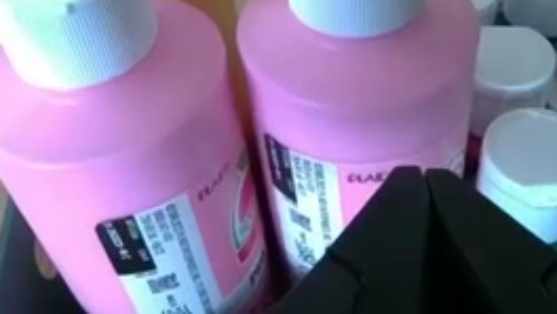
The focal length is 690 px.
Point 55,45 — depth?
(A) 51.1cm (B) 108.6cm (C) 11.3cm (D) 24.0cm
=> (C) 11.3cm
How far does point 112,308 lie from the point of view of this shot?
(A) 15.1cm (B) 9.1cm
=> (A) 15.1cm
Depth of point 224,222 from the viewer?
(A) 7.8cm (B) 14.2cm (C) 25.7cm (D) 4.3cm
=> (B) 14.2cm
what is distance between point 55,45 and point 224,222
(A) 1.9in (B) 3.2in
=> (A) 1.9in
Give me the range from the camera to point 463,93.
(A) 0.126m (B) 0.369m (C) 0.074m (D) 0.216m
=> (A) 0.126m
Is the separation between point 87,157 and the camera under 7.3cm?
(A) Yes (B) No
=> (B) No
